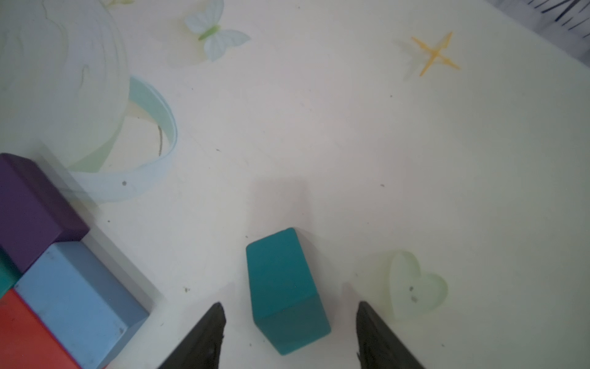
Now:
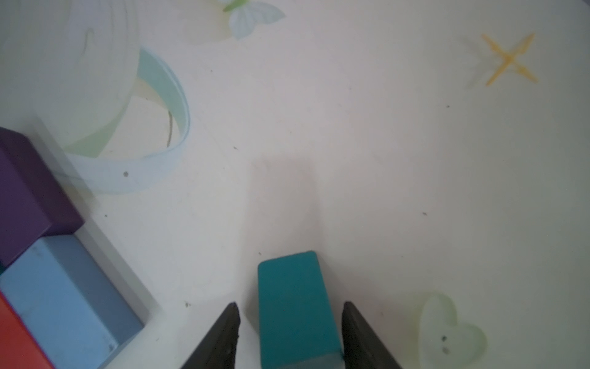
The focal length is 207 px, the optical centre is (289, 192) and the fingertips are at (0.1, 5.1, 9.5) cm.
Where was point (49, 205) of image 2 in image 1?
[59, 216]
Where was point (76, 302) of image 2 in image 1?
[88, 296]
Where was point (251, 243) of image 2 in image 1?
[238, 229]
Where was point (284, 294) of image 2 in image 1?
[269, 262]
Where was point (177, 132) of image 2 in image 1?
[167, 143]
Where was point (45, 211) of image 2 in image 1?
[56, 220]
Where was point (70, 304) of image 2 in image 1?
[83, 299]
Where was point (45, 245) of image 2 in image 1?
[58, 249]
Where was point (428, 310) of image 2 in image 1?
[395, 266]
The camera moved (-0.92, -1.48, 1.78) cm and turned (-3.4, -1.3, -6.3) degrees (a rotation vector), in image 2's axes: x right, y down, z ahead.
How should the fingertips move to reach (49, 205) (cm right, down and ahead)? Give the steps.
Match in image 1: (59, 216)
Lens distortion: small
Without the rotation = (59, 216) rotated by (3.4, 1.3, 6.3) degrees = (69, 179)
Parallax in y = 179 − 205 = -26 px
Pixels from centre = 179 − 192 = -13 px
Depth = (focal length × move down − pixels from centre × move ahead) ÷ parallax = (207 × (-1.48) − (-13) × 1.78) ÷ (-26) = (-306.36 − (-23.14)) ÷ (-26) = -283.22 ÷ (-26) = 10.9 cm
Right of the camera = (x − centre x) × depth ÷ focal length = (49 − 289) × 10.9 ÷ 207 = -12.6 cm
Down from the camera = (y − centre y) × depth ÷ focal length = (205 − 192) × 10.9 ÷ 207 = 0.7 cm
From the fingertips = (right, down, depth) − fingertips = (-12.6, 0.7, 10.9) − (0.1, 5.1, 9.5) = (-12.7, -4.4, 1.4) cm
Would the fingertips close on that exact spot? no
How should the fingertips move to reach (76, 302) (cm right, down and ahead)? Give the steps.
Match in image 1: (88, 296)
Lens distortion: small
Without the rotation = (88, 296) rotated by (3.4, 1.3, 6.3) degrees = (93, 258)
Parallax in y = 258 − 302 = -44 px
Pixels from centre = 258 − 192 = 66 px
Depth = (focal length × move down − pixels from centre × move ahead) ÷ parallax = (207 × (-1.48) − 66 × 1.78) ÷ (-44) = (-306.36 − 117.48) ÷ (-44) = -423.84 ÷ (-44) = 9.6 cm
Right of the camera ≈ -9.9 cm
Down from the camera ≈ 4.8 cm
From the fingertips = (right, down, depth) − fingertips = (-9.9, 4.8, 9.6) − (0.1, 5.1, 9.5) = (-10.0, -0.3, 0.1) cm
Would the fingertips close on that exact spot? no
